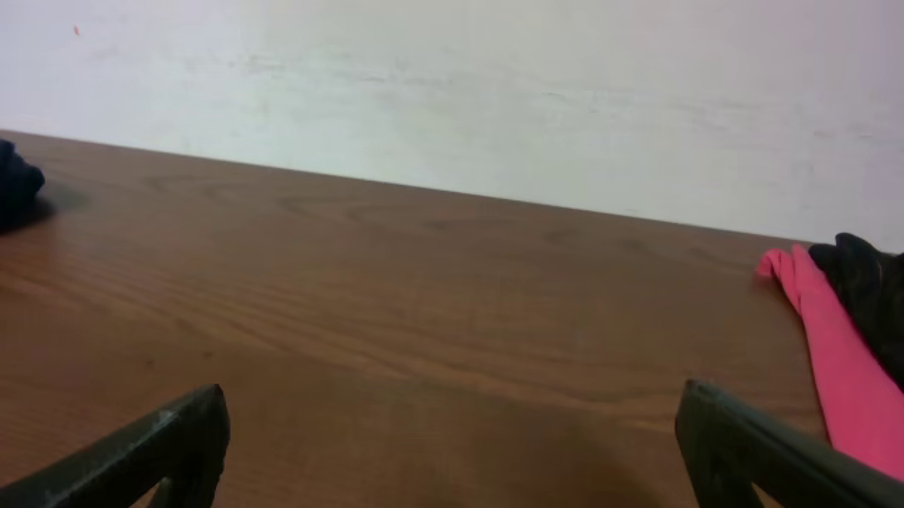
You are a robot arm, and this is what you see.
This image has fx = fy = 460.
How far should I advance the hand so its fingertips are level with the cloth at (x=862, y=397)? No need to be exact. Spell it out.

eighteen centimetres

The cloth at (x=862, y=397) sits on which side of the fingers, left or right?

right

